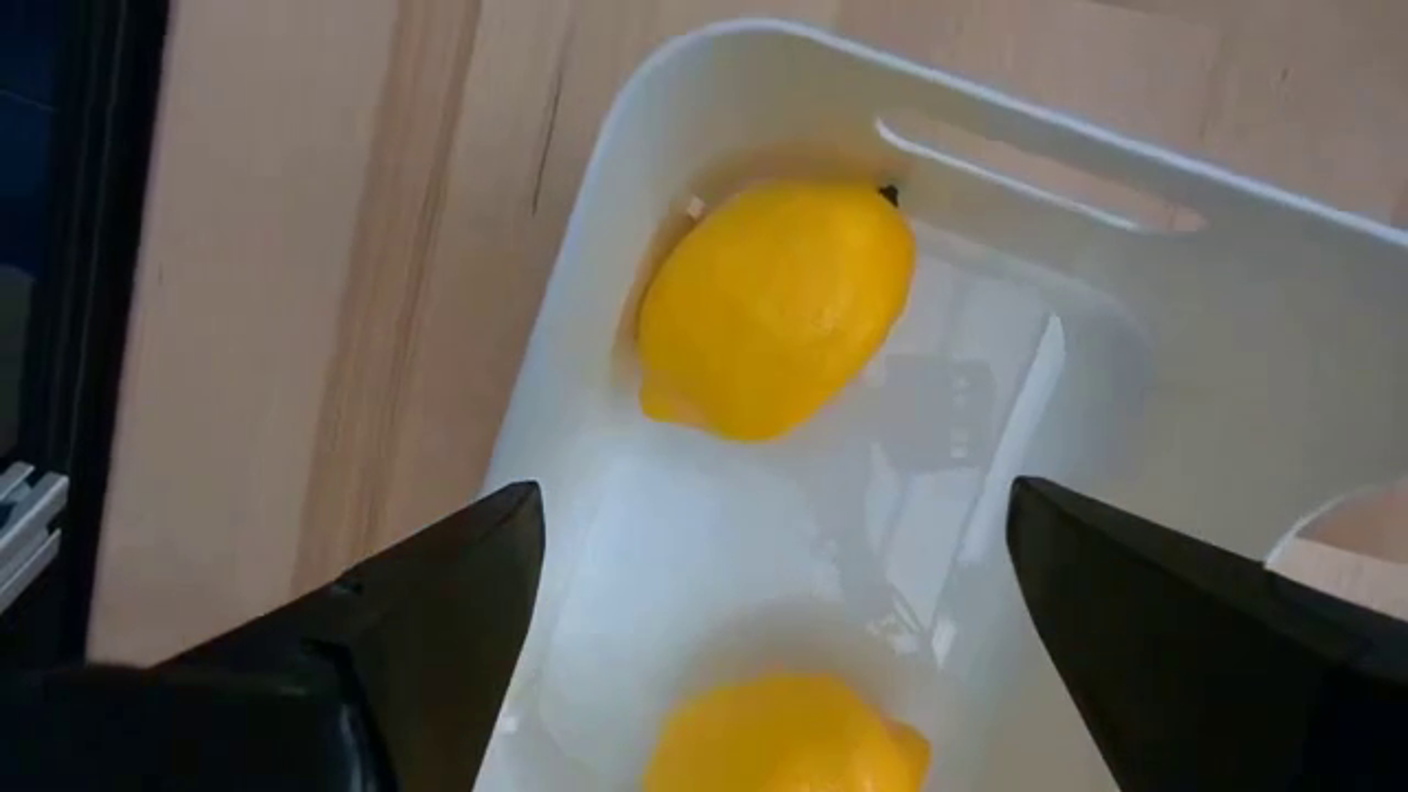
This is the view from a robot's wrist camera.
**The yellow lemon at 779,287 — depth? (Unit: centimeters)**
About 14.0 centimeters.

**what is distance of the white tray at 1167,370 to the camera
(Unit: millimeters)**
Maybe 181 millimeters.

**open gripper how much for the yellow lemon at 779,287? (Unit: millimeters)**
I'd put it at 45 millimeters.

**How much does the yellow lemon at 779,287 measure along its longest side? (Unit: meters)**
Roughly 0.069 meters at its longest.

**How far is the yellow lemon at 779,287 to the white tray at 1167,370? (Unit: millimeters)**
Around 112 millimeters, point to point.

